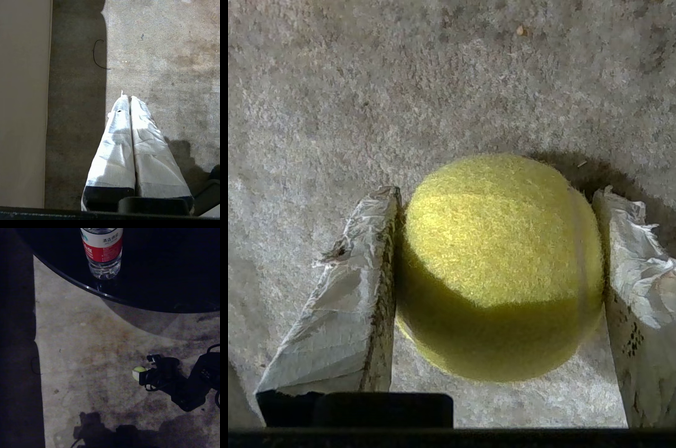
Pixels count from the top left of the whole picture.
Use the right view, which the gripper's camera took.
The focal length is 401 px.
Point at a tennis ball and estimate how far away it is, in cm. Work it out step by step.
Pixel: (498, 267)
Edge pixels: (398, 268), (603, 268)
Span in pixels = 603 − 398 = 205 px
Physical span ≈ 5.4 cm
Distance from the camera = focal length × physical span / span in pixels = 401 × 5.4 / 205 = 10.6 cm
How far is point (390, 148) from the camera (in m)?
0.162
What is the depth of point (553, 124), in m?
0.128
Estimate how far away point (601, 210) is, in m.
0.122
